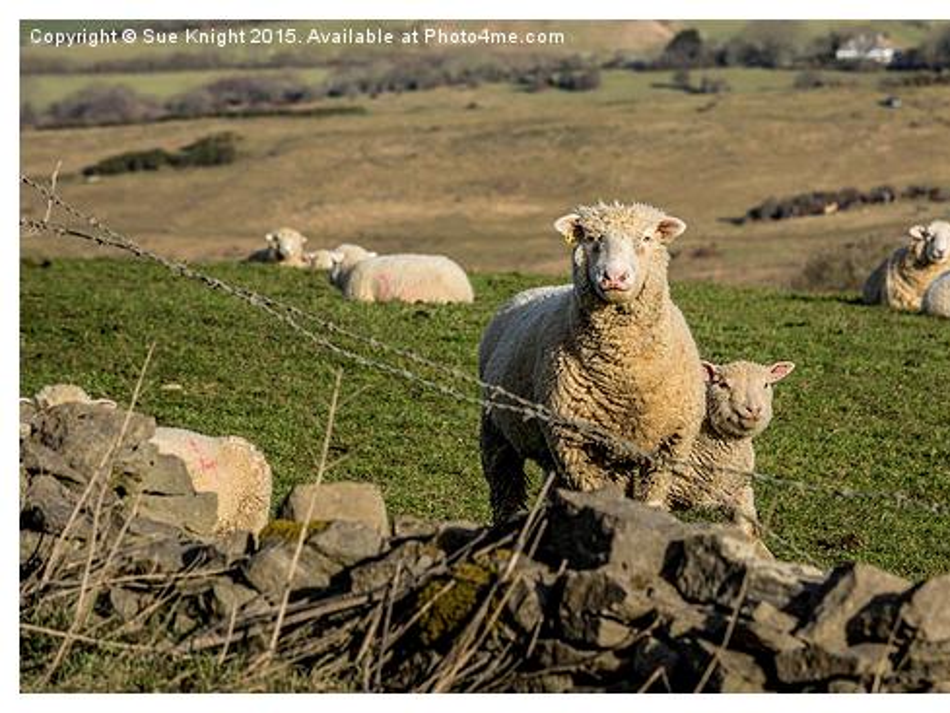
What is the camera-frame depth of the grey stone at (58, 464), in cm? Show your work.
Edge pixels: (20, 448), (87, 482)
Physical size across the view ~ 37.0 cm
Size in the image = sqrt((87 - 20)**2 + (482 - 448)**2) = 75 px
Focal length ~ 1910 px
Distance = focal length * physical size / size in the image = 1910 * 37.0 / 75 = 942.3 cm
